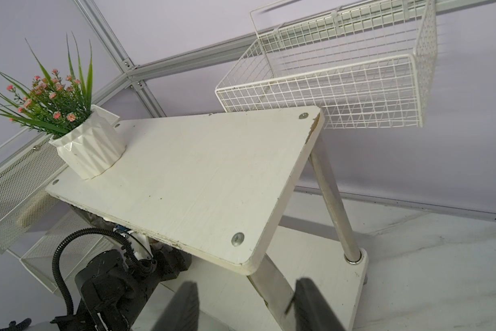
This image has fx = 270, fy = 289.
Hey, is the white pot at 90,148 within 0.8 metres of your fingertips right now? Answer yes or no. Yes.
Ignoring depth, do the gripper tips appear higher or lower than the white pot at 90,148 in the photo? Lower.
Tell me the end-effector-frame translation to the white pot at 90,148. Left by 0.250 metres; down by 0.120 metres; forward by 0.321 metres.
